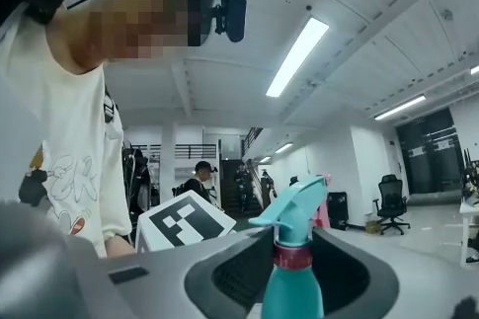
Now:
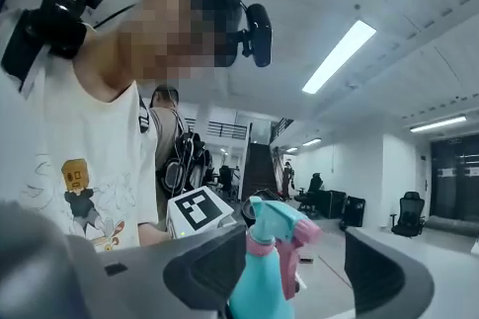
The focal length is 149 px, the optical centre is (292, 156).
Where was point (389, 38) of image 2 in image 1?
[342, 33]
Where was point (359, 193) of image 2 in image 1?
[338, 187]
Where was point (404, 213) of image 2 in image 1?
[385, 197]
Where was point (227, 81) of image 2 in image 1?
[189, 98]
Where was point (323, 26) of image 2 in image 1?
[278, 30]
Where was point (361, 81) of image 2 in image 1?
[322, 79]
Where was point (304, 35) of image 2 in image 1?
[261, 40]
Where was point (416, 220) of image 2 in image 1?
[398, 200]
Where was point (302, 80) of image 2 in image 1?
[265, 85]
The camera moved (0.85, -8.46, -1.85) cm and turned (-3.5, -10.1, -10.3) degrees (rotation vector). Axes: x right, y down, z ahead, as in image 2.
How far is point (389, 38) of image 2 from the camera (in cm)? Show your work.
Same point in image 1: (342, 33)
Lens distortion: too large to triangulate
Estimated depth: about 132.6 cm
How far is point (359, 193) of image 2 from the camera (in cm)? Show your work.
Same point in image 1: (338, 187)
Lens distortion: small
Without the rotation = (338, 187) rotated by (3.5, 10.1, 10.3) degrees = (362, 190)
Disparity in x = 362 - 359 = 3 px, too small to triangulate
Estimated depth: about 356.8 cm
